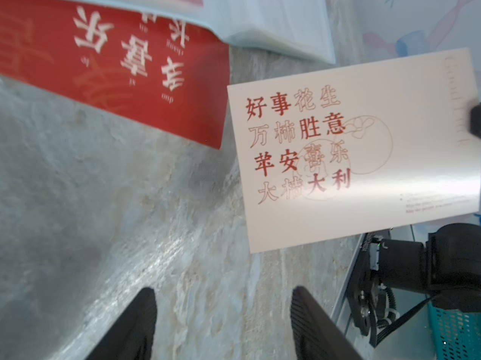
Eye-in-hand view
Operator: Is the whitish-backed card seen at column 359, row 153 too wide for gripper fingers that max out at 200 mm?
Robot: No
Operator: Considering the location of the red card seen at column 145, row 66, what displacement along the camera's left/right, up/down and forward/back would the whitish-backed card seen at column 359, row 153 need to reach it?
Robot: 125 mm to the left, 46 mm up and 8 mm back
